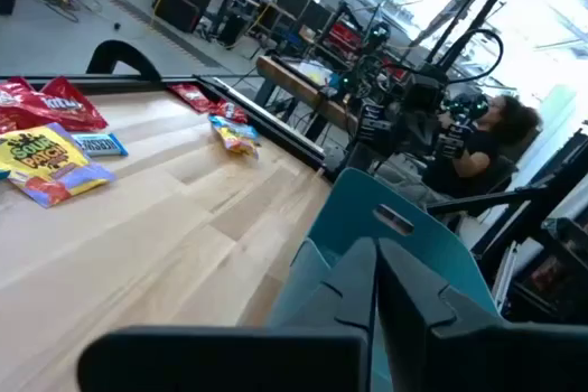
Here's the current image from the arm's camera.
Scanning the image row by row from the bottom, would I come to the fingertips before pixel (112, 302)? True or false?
False

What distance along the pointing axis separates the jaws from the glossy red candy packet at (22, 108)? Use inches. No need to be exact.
10 inches

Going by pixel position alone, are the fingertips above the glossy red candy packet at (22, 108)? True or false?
False

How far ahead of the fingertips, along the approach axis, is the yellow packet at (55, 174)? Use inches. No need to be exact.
8 inches

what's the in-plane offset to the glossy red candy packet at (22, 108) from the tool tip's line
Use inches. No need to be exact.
12 inches left / 1 inch up

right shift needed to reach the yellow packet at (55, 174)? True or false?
False

